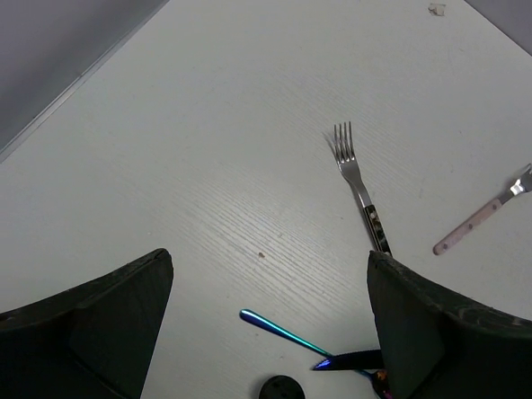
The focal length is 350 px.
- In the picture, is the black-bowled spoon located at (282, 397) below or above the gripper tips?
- below
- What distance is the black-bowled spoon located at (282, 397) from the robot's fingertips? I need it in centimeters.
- 23.7 centimeters
